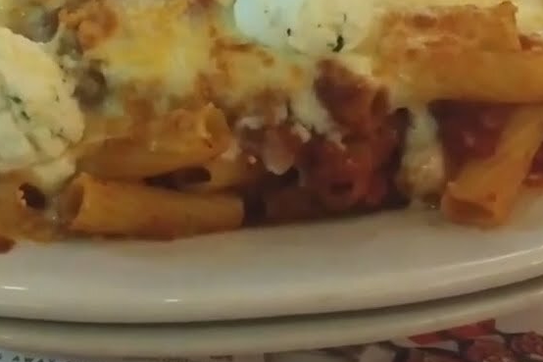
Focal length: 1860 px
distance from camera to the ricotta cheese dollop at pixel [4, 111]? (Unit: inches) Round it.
around 18 inches

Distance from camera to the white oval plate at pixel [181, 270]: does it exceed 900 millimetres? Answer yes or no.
no

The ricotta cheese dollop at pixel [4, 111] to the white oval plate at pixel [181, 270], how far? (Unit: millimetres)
around 60 millimetres

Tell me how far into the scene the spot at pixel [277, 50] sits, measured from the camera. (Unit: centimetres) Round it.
around 49 centimetres

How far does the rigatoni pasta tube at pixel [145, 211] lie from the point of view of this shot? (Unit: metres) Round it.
around 0.47 metres

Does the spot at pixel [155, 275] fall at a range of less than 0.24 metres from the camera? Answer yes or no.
no

